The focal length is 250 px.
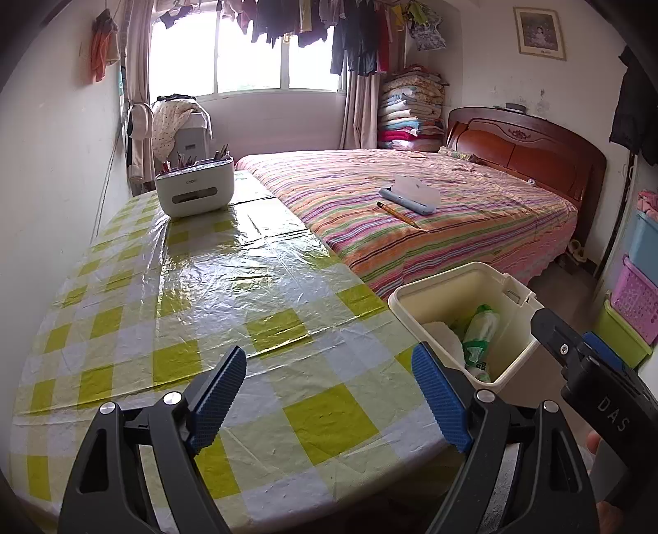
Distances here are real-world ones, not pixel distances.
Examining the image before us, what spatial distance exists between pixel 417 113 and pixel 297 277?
105.99 inches

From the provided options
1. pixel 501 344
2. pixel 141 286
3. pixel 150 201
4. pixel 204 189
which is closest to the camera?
pixel 141 286

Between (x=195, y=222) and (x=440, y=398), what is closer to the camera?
(x=440, y=398)

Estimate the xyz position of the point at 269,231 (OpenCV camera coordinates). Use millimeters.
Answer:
(-112, -90, 462)

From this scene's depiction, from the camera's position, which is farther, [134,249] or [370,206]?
[370,206]

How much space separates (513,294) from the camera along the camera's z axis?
12.75 inches

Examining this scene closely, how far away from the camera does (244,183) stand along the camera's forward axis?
2.589ft

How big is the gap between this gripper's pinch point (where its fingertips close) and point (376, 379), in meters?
0.103

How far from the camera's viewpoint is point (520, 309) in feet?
1.016

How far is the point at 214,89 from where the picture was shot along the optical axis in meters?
1.863

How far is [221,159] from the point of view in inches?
22.01

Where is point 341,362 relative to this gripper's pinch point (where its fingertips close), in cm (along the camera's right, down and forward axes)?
(1.1, 4.3, 9.3)

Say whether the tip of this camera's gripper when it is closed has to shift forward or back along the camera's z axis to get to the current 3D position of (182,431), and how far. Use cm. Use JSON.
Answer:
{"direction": "back", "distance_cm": 7.1}

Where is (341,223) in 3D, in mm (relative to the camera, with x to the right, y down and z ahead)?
(24, -112, 502)

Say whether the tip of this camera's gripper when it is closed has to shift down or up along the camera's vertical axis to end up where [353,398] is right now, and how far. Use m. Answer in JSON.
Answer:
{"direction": "down", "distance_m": 0.065}

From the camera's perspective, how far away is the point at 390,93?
7.468ft

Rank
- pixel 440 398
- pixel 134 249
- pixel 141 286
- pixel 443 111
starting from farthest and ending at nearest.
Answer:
pixel 443 111
pixel 134 249
pixel 141 286
pixel 440 398

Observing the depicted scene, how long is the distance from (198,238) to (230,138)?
241.7 centimetres

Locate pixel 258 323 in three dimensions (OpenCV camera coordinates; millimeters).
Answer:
(-77, 49, 264)

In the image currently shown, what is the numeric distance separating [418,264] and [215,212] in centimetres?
48.1

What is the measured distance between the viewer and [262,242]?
1.389ft

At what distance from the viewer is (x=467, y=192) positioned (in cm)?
79.4

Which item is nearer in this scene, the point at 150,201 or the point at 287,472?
the point at 287,472

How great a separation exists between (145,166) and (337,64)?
210.9 centimetres

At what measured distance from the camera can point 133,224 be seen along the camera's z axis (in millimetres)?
540

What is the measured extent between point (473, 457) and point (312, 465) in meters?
0.138

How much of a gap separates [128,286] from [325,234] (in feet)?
1.219
